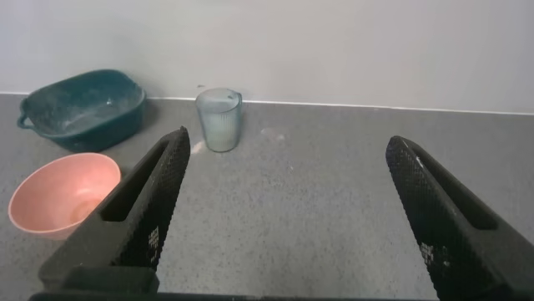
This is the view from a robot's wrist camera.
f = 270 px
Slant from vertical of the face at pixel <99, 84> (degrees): 34 deg
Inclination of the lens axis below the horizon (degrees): 45 deg
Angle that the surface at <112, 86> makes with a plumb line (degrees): 36 deg
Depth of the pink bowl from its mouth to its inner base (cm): 7 centimeters
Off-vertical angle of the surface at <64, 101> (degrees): 26 deg
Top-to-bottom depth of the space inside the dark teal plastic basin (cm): 7 centimeters
